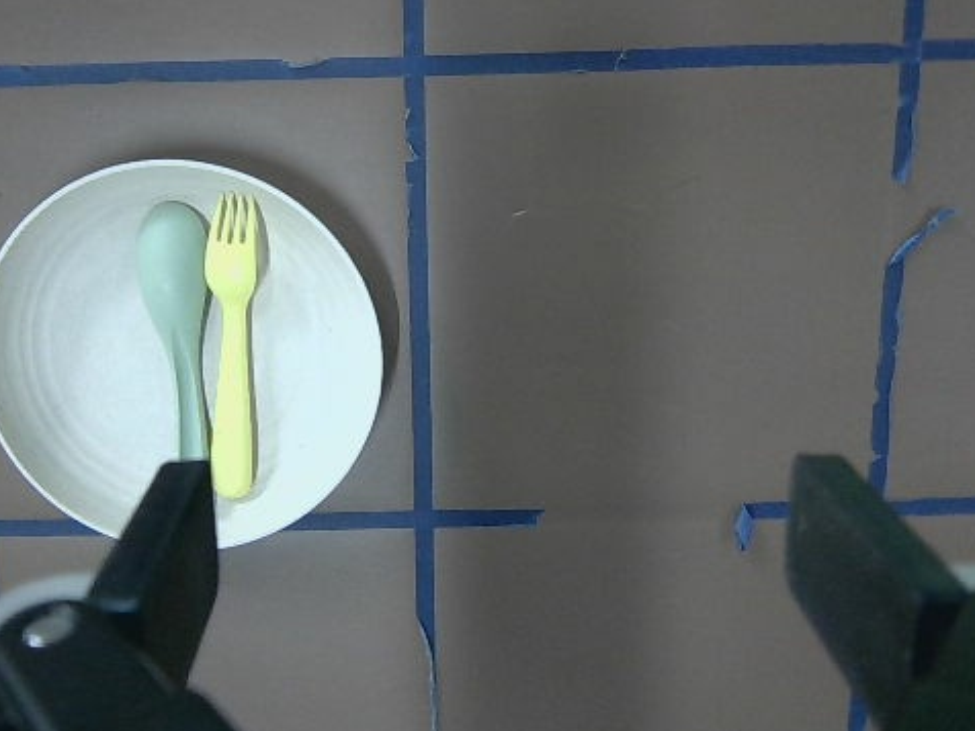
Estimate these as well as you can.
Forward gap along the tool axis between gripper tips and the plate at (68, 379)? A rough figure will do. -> Around 31cm.
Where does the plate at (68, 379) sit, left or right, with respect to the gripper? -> Left.
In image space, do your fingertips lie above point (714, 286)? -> No.
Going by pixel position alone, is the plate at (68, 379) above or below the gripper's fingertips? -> Above.
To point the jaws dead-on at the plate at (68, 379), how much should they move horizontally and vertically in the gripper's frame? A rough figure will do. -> Left: 20cm and down: 9cm.
